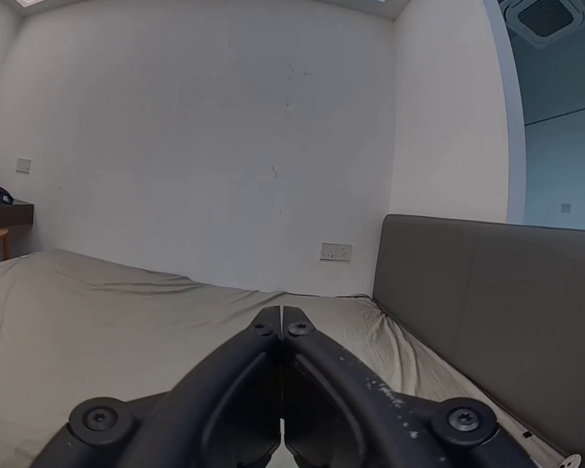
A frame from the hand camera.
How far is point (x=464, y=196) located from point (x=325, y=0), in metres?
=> about 1.508 m
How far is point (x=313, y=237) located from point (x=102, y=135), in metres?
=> about 1.391 m
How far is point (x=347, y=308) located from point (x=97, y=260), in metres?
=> about 1.442 m
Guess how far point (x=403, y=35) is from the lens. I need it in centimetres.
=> about 123.7 cm
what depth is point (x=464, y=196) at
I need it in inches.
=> about 33.6 in
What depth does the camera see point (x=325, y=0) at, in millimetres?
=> about 1240 mm
